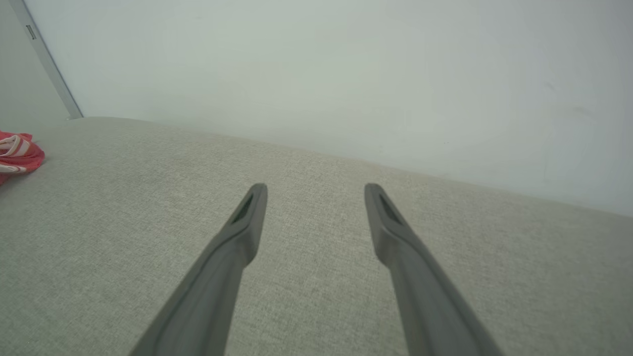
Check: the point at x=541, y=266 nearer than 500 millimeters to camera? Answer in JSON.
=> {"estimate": true}
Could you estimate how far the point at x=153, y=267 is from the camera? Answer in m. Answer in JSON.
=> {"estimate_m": 0.192}
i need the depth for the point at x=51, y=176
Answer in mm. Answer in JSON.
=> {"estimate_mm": 292}
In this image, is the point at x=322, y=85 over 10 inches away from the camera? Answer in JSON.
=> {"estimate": true}
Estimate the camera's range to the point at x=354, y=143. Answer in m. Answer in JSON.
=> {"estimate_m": 0.499}
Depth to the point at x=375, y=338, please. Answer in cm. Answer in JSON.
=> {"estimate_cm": 15.5}
